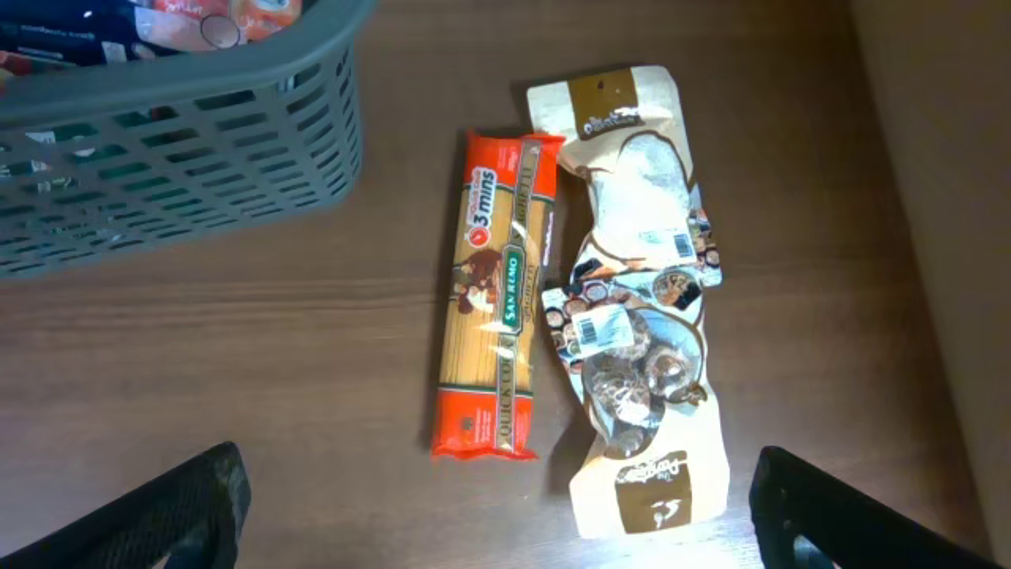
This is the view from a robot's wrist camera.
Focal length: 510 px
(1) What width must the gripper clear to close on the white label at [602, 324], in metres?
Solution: 0.049
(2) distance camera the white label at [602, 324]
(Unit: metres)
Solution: 0.466
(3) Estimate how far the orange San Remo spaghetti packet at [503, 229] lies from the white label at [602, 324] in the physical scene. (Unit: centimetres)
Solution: 12.4
